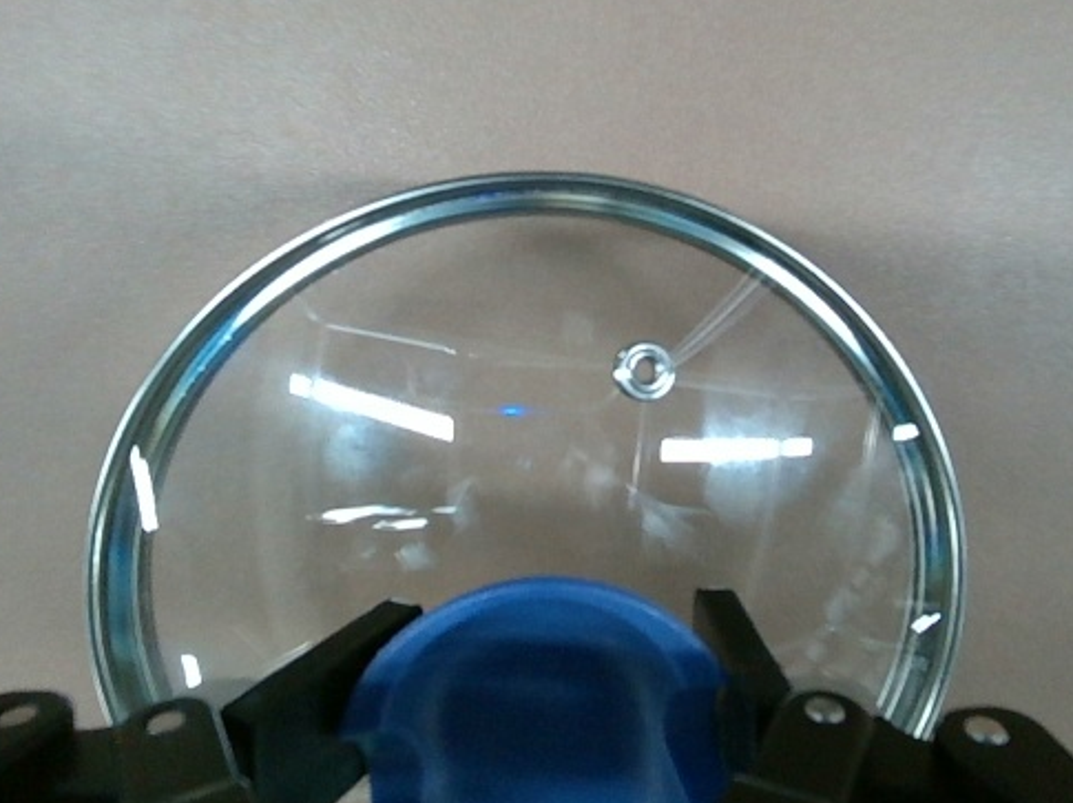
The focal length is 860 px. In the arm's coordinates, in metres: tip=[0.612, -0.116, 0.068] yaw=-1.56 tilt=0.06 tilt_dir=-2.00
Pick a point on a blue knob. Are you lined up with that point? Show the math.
Blue knob: pixel (538, 706)
Spot straight below the gripper: (557, 656)
Offset right in the picture ≈ -0.002 m
Offset up in the picture ≈ 0.012 m, ignoring height (the point only appears below the landing spot because of the viewpoint)
Picture right, in the arm's axes = (cos(yaw), sin(yaw)) = (cos(-1.56), sin(-1.56)) = (0.011, -1.000)
Picture up, in the arm's axes = (-sin(yaw), cos(yaw)) = (1.000, 0.011)
Move = offset right * picture right + offset up * picture up = -0.002 * (0.011, -1.000) + 0.012 * (1.000, 0.011) = (0.012, 0.002) m
Target = tip + move = (0.612, -0.116) + (0.012, 0.002) = (0.624, -0.114) m
Distance to move = sqrt(0.012^2 + 0.002^2) = 0.012 m
Lined up (within 0.02 m)? 0.012 < 0.02, so yes
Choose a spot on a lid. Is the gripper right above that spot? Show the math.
Lid: pixel (560, 434)
Spot straight below the gripper: (557, 656)
Offset right in the picture ≈ 0.001 m
Offset up in the picture ≈ 0.029 m
Picture right, in the arm's axes = (cos(yaw), sin(yaw)) = (cos(-1.56), sin(-1.56)) = (0.011, -1.000)
Picture up, in the arm's axes = (-sin(yaw), cos(yaw)) = (1.000, 0.011)
Move = offset right * picture right + offset up * picture up = 0.001 * (0.011, -1.000) + 0.029 * (1.000, 0.011) = (0.029, -0.001) m
Target = tip + move = (0.612, -0.116) + (0.029, -0.001) = (0.641, -0.117) m
Distance to move = sqrt(0.029^2 + (-0.001)^2) = 0.029 m
Lined up (within 0.02 m)? 0.029 >= 0.02, so no
